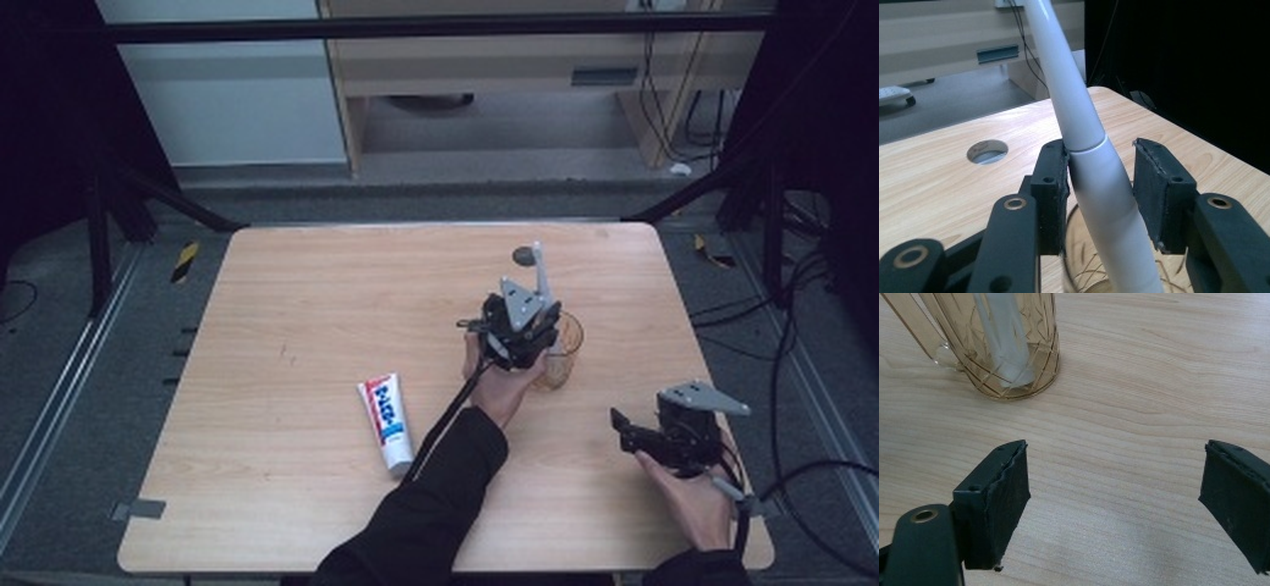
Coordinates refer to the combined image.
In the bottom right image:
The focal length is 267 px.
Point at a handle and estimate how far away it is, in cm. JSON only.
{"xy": [916, 323], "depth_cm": 18.1}
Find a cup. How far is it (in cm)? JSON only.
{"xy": [1036, 353], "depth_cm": 17.3}
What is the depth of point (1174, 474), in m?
0.155
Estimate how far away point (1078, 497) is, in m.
0.148
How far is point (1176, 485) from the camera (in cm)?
15.0
